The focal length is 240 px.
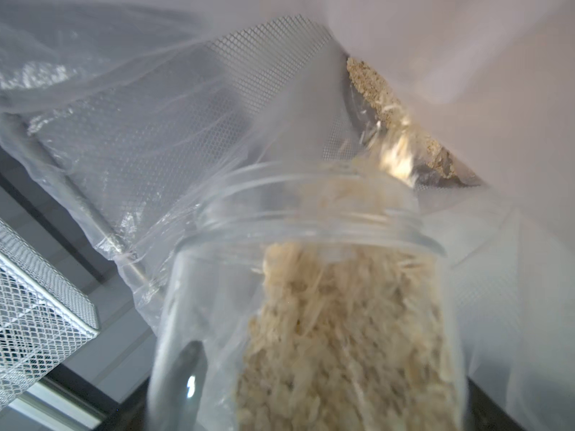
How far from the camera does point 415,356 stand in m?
0.046

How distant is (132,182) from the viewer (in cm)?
14.4

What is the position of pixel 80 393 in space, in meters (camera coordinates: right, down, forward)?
(-0.292, 0.237, 0.367)

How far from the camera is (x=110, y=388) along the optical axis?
39.1cm

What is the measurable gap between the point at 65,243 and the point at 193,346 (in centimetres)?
36.1

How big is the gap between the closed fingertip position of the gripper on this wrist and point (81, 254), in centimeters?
39.0

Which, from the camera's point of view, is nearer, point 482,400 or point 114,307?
point 482,400

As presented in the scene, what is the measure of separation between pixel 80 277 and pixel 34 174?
0.307 m

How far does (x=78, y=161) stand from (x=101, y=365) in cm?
38.8

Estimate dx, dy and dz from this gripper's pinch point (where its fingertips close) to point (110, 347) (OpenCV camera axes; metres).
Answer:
(-0.272, 0.137, 0.291)

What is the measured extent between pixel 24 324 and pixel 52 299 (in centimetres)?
3.1

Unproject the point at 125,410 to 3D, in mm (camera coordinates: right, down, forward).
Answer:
(-42, 48, 67)

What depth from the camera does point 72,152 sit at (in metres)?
0.120

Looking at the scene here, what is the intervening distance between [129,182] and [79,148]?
0.089 ft

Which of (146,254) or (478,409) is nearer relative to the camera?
(478,409)

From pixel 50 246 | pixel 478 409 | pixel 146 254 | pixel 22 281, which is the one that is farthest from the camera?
pixel 50 246

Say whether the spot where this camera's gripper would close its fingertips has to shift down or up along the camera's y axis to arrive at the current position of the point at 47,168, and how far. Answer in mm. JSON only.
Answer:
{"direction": "up", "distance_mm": 70}

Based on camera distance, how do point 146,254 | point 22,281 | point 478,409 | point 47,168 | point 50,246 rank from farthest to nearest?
point 50,246, point 22,281, point 146,254, point 47,168, point 478,409

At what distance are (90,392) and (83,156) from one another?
0.412 metres

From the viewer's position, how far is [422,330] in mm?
51

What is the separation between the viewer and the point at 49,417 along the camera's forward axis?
0.350 m

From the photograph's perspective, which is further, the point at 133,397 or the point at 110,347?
the point at 110,347

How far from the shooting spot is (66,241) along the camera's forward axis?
0.345 metres

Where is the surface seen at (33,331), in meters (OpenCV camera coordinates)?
(-0.244, 0.105, 0.253)

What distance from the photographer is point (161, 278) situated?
0.181 meters

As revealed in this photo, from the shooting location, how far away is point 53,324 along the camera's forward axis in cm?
25.7

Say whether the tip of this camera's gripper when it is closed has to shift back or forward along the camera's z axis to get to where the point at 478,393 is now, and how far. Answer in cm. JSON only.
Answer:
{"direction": "back", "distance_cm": 3.3}
